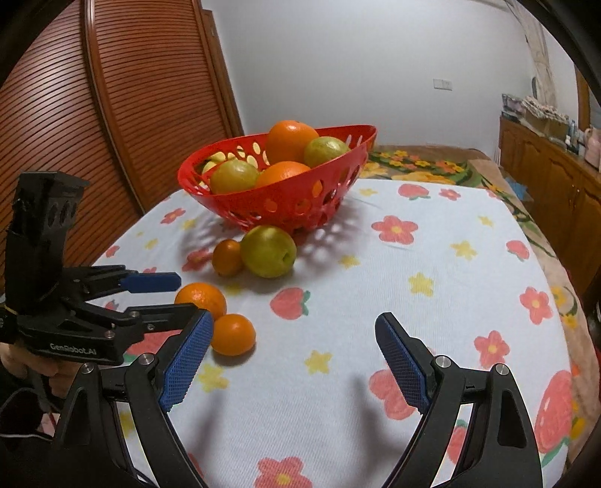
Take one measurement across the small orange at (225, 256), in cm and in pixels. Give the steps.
Real size ≈ 3.7 cm
Endpoints: (223, 240), (229, 276)
Size in pixels = √((229 − 223)² + (276 − 240)²) = 36 px
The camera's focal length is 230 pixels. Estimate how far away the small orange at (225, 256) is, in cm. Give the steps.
Depth = focal length × real size ÷ size in pixels = 230 × 3.7 ÷ 36 = 23.6 cm
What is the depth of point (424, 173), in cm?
91.2
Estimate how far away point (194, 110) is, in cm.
91.4
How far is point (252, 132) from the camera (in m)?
2.11
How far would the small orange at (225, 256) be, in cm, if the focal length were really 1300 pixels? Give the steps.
Depth = focal length × real size ÷ size in pixels = 1300 × 3.7 ÷ 36 = 133.6 cm
